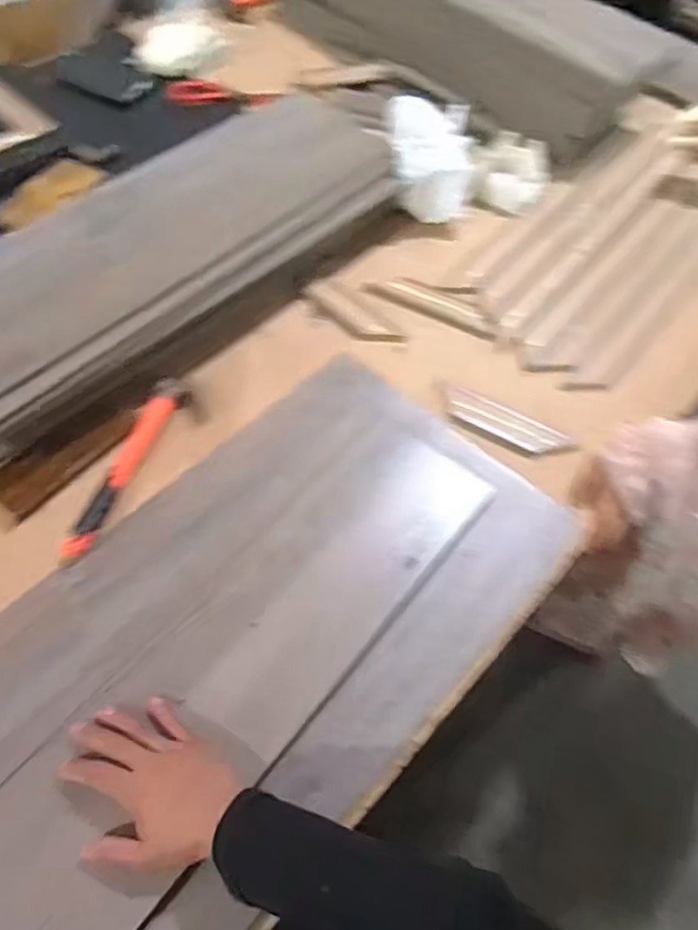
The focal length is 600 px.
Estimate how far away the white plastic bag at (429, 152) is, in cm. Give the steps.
Endpoints: (418, 96), (442, 225)
Actual span ≈ 19.8 cm
Apparent span = √((442 - 418)² + (225 - 96)²) = 131 px
Distance = focal length × actual span / apparent span = 600 × 19.8 / 131 = 90.7 cm
